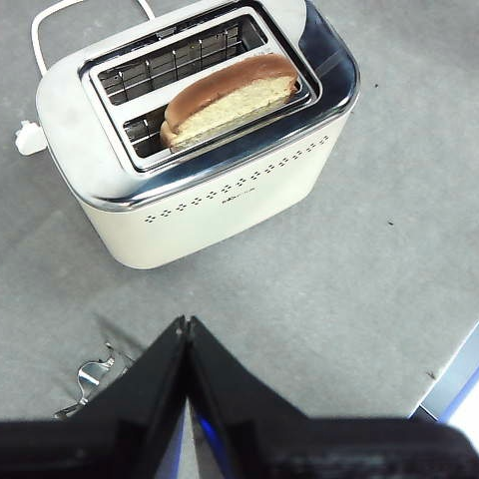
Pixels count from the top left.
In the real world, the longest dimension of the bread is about 101 millimeters.
